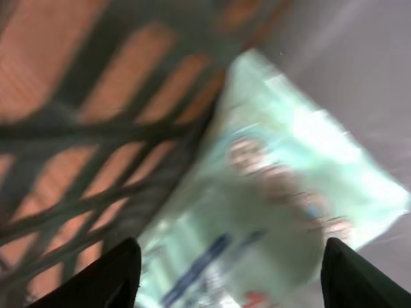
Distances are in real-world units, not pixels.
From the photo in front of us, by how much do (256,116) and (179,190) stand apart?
2.14 inches

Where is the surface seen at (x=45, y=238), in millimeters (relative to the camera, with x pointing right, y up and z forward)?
(-51, -27, 93)

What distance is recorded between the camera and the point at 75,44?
50 mm

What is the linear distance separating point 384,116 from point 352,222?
0.048m

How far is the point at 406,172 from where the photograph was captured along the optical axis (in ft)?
0.361

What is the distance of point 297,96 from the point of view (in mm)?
118

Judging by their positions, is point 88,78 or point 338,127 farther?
point 338,127

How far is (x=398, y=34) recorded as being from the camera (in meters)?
0.103

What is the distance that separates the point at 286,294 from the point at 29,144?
134 millimetres

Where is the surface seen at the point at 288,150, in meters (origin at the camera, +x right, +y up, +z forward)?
(0.038, 0.001, 0.123)

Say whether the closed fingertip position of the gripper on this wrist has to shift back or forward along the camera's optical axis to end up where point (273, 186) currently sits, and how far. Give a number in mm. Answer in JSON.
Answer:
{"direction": "forward", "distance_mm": 34}

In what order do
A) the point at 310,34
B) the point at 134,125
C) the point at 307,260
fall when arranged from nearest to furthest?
the point at 134,125, the point at 310,34, the point at 307,260

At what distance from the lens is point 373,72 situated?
0.354 feet

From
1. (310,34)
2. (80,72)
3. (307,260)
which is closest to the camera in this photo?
(80,72)

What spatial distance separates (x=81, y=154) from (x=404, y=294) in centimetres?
8.3

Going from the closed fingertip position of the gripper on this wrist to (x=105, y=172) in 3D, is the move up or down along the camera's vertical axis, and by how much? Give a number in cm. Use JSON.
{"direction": "up", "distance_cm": 2.8}

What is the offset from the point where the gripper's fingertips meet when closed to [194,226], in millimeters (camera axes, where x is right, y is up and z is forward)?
(-12, -3, 47)

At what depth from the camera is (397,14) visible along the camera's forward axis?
102 mm

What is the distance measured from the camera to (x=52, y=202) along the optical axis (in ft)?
0.266

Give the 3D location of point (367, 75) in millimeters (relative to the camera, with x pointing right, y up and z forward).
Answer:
(66, 32, 109)

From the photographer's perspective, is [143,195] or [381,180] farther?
[143,195]

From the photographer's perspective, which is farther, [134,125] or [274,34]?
[274,34]

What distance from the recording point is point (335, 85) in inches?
4.46

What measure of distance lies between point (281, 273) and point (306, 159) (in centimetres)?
6.1

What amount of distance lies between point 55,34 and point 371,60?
11.1cm

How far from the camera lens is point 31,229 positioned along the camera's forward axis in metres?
0.083

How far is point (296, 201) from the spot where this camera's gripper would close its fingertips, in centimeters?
5.0
